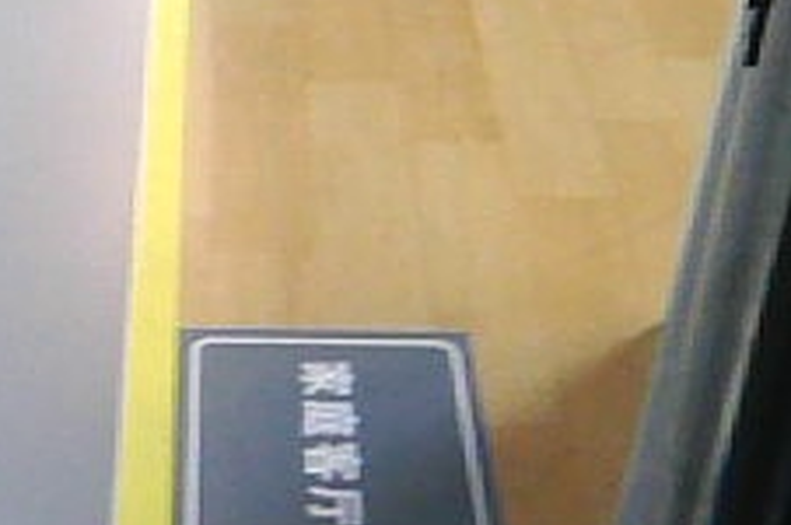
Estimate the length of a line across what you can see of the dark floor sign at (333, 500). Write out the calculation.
Actual size ≈ 28.5 cm
Edges: (183, 500), (491, 500)
Size in the image = 491 − 183 = 308 px
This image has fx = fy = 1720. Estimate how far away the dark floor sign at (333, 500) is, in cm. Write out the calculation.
Depth = focal length × actual size / size in the image = 1720 × 28.5 / 308 = 159.2 cm
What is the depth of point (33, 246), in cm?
186.8
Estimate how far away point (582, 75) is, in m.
2.19
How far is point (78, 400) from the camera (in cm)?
168.4
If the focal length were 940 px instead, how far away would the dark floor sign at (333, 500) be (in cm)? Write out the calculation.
Depth = focal length × actual size / size in the image = 940 × 28.5 / 308 = 87.0 cm
